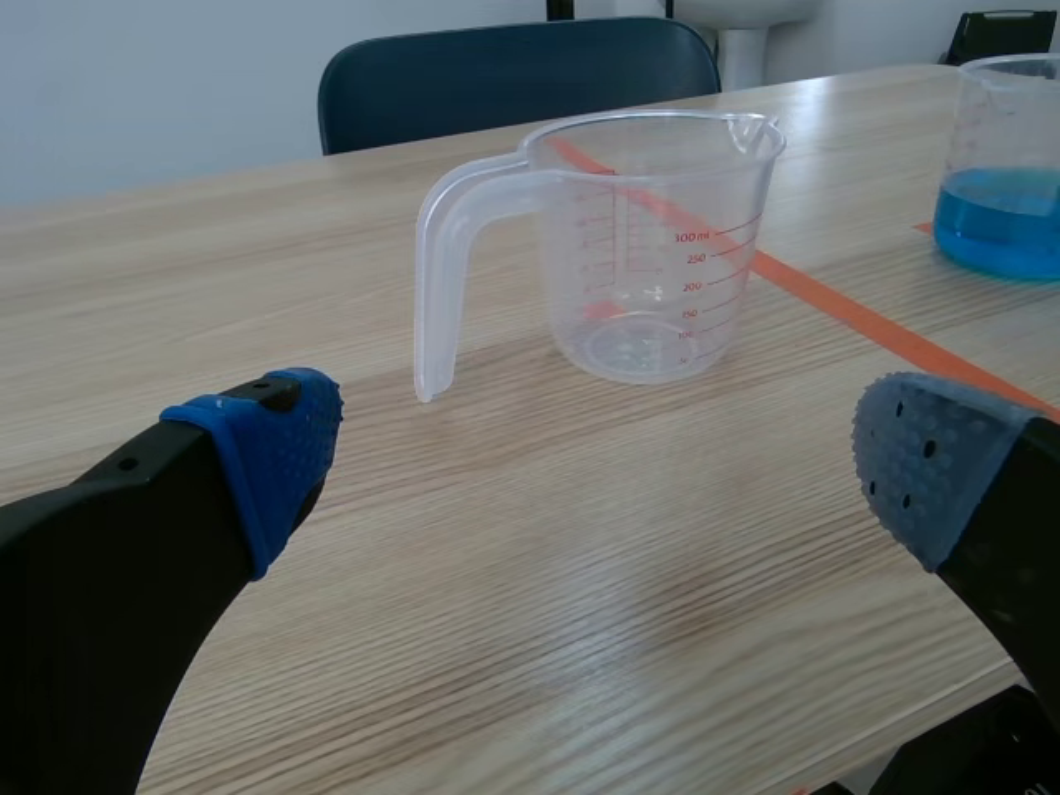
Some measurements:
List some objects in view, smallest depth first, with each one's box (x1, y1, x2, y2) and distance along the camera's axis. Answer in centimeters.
clear plastic measuring cup: [414, 111, 785, 402], 21.1 cm
beaker with blue liquid: [934, 55, 1060, 280], 29.7 cm
dark blue chair: [318, 18, 720, 154], 66.7 cm

